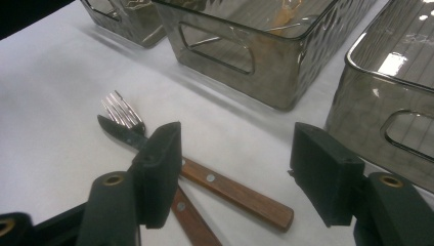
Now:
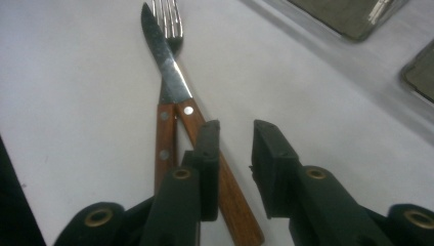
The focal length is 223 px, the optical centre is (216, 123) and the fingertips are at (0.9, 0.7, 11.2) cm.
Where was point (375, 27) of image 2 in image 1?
[296, 98]
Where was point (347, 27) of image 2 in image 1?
[277, 101]
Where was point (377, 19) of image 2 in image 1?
[296, 93]
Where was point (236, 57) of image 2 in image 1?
[191, 136]
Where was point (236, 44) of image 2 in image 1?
[190, 125]
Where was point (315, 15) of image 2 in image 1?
[251, 95]
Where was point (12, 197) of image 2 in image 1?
out of view
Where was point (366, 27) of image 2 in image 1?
[290, 99]
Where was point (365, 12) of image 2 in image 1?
[289, 88]
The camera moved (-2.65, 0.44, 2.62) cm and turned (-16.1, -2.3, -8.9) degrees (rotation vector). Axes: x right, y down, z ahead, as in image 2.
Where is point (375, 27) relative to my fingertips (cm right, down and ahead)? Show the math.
Match in image 1: (296, 98)
Lens distortion: small
Corrected for the turn = (296, 98) rotated by (16.1, 2.3, 8.9) degrees = (320, 45)
Parallax in x = 320 − 375 = -55 px
Pixels from centre = 320 − 216 = 104 px
Depth = (focal length × move right − pixels from centre × move ahead) / parallax = (223 × (-2.65) − 104 × 2.62) / (-55) = (-590.95 − 272.48) / (-55) = -863.43 / (-55) = 15.7 cm
Right of the camera = (x − centre x) × depth / focal length = (375 − 216) × 15.7 / 223 = 11.2 cm
Down from the camera = (y − centre y) × depth / focal length = (27 − 123) × 15.7 / 223 = -6.8 cm
From the fingertips = (right, down, depth) − fingertips = (11.2, -6.8, 15.7) − (0.9, 0.7, 11.2) = (10.3, -7.5, 4.5) cm
Between the fingers? no
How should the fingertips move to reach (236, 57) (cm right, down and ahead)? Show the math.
Match in image 1: (191, 136)
Lens distortion: small
Corrected for the turn = (191, 136) rotated by (16.1, 2.3, 8.9) degrees = (203, 69)
Parallax in x = 203 − 236 = -33 px
Pixels from centre = 203 − 216 = -13 px
Depth = (focal length × move right − pixels from centre × move ahead) / parallax = (223 × (-2.65) − (-13) × 2.62) / (-33) = (-590.95 − (-34.06)) / (-33) = -556.89 / (-33) = 16.9 cm
Right of the camera = (x − centre x) × depth / focal length = (236 − 216) × 16.9 / 223 = 1.5 cm
Down from the camera = (y − centre y) × depth / focal length = (57 − 123) × 16.9 / 223 = -5.0 cm
From the fingertips = (right, down, depth) − fingertips = (1.5, -5.0, 16.9) − (0.9, 0.7, 11.2) = (0.6, -5.7, 5.7) cm
Between the fingers? no
